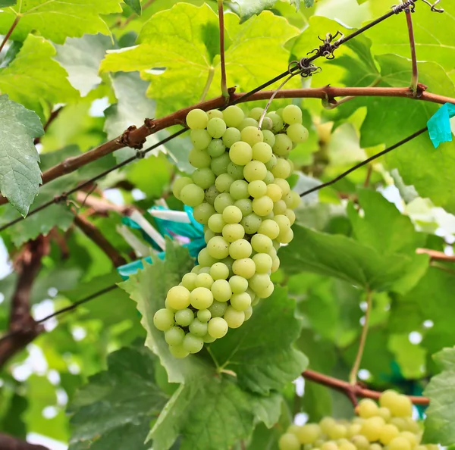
Measured along its longest side, the larger of the leaf stem located at [362, 339] and the large green leaf located at [200, 53] is the large green leaf.
At its longest, the bunch of green grapes located at [233, 220] measures roughly 0.185 meters.
Measured across, the bunch of green grapes located at [233, 220] comes to 0.090 meters.
